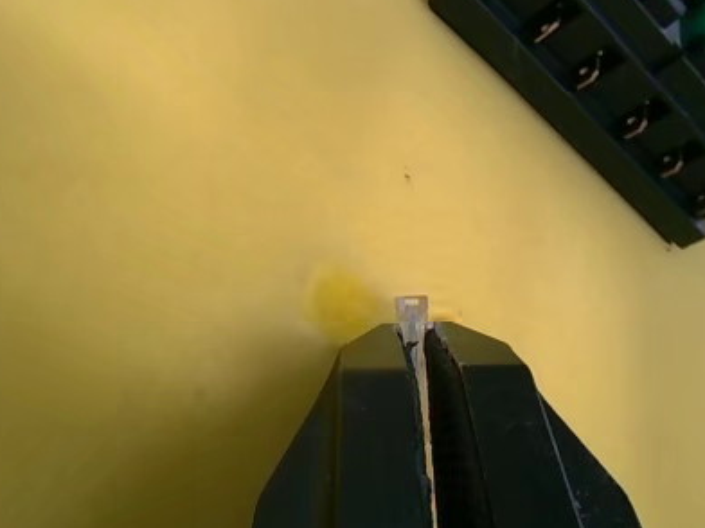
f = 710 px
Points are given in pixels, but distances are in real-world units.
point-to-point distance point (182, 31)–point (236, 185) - 0.026 m
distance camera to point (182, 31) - 0.106 m
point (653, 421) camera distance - 0.149 m
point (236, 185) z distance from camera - 0.101 m
